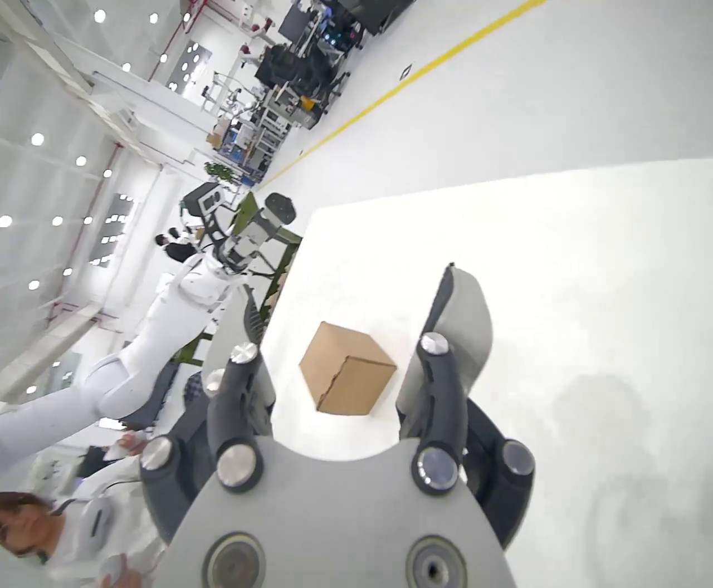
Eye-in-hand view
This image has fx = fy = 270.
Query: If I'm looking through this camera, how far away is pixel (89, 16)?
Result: 3.04 metres
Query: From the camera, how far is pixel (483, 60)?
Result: 1.31 metres
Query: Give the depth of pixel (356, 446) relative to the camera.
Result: 0.35 metres
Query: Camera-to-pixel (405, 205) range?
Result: 0.43 metres
